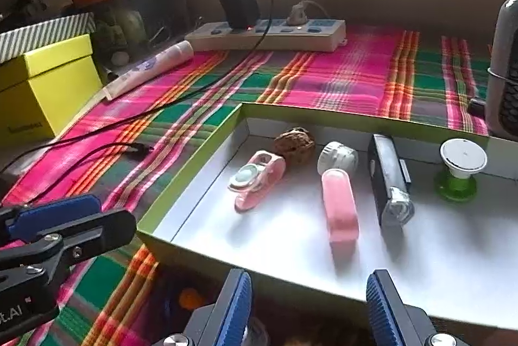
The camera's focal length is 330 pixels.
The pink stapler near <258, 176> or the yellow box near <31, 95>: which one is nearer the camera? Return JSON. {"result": "pink stapler"}
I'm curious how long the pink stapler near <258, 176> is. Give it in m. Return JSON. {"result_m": 0.045}
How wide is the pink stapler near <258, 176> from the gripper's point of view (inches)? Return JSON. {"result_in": 1.0}
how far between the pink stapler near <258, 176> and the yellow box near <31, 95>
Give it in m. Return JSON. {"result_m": 0.358}
